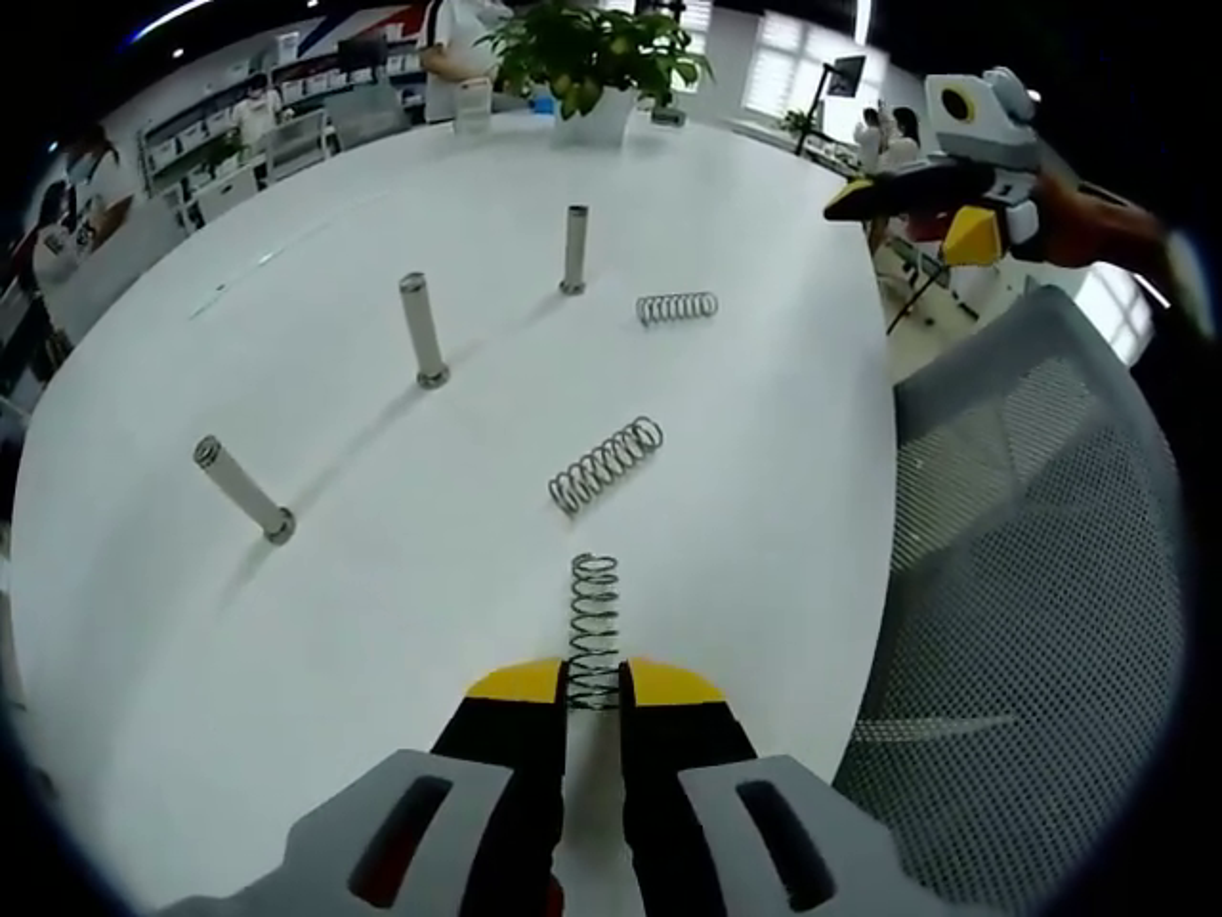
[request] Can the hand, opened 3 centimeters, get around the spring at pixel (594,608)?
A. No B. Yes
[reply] B
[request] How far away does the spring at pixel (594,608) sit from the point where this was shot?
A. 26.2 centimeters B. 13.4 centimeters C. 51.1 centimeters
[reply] B
